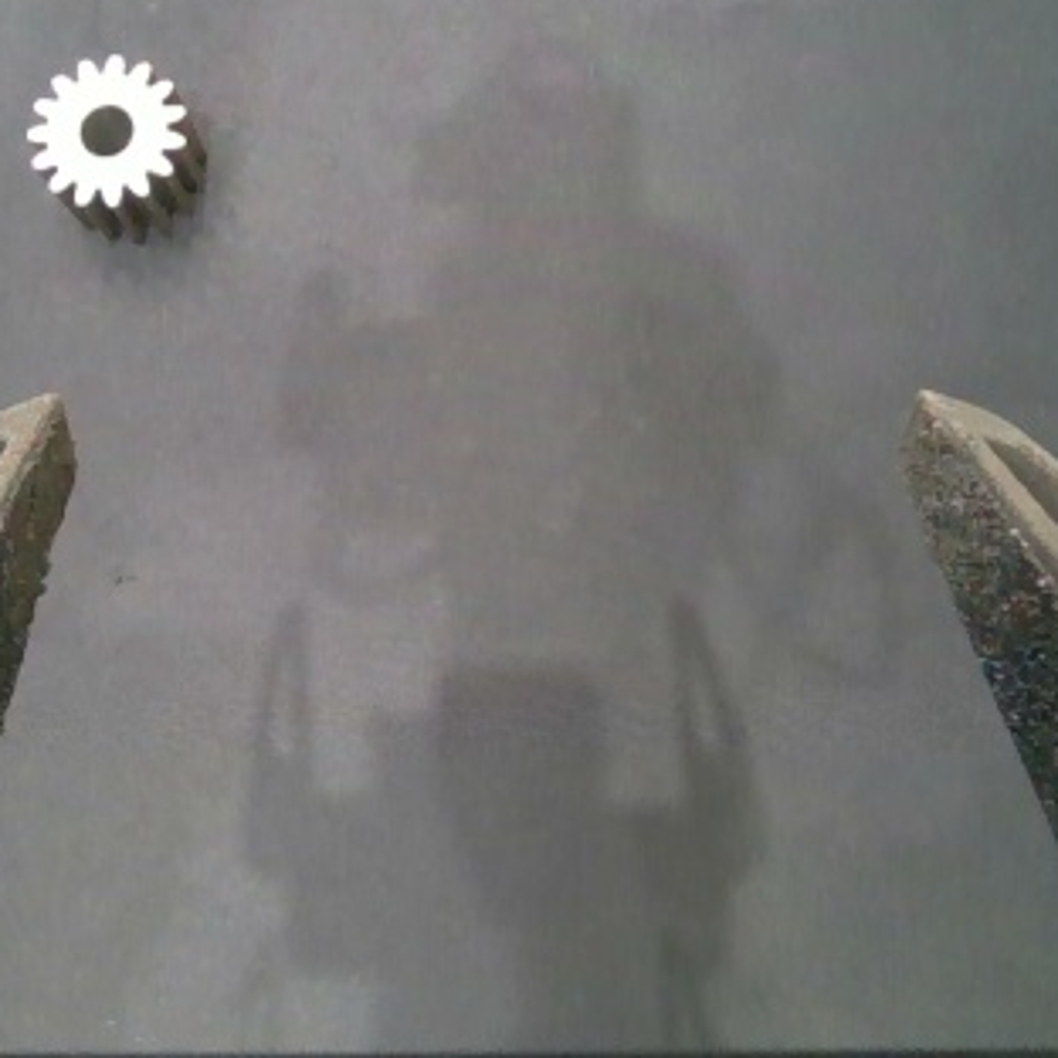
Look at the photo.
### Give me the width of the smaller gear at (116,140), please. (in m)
approximately 0.048 m

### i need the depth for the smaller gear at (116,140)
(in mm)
approximately 298 mm

